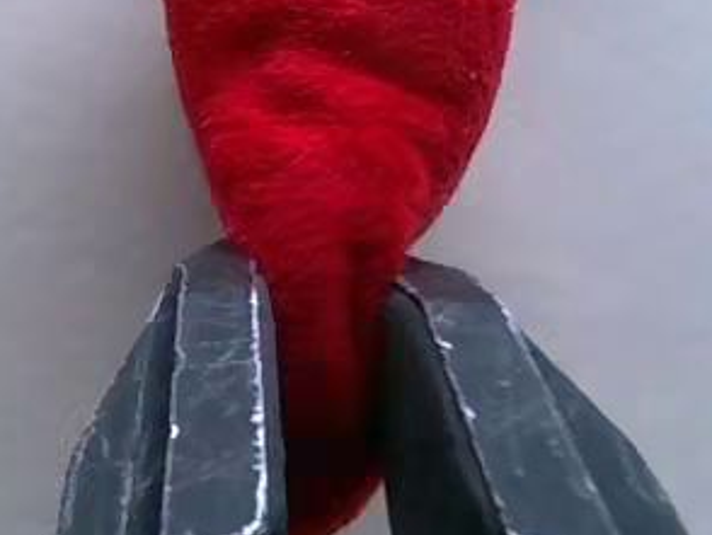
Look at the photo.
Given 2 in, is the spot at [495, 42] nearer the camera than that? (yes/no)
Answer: no
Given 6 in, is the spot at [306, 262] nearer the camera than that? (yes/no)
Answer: yes
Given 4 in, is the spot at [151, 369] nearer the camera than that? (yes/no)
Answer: yes
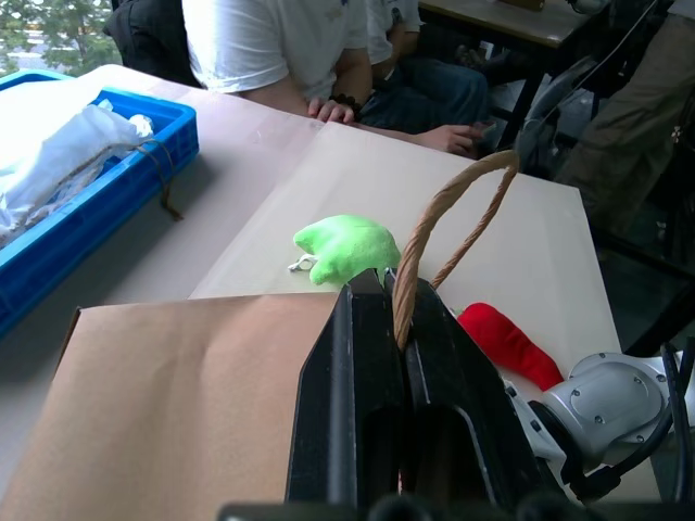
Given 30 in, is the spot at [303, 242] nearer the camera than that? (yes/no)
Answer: yes
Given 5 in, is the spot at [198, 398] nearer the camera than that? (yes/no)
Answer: no
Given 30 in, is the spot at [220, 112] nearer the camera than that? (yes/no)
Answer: yes
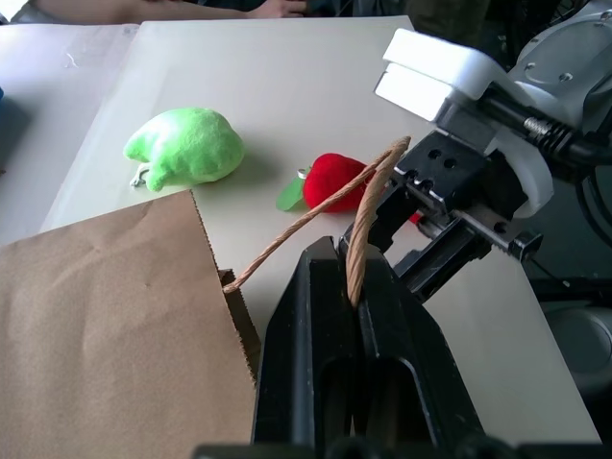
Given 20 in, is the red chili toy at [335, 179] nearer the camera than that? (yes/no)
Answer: yes
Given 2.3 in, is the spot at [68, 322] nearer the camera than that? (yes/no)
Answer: no
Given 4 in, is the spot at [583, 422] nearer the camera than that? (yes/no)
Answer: no
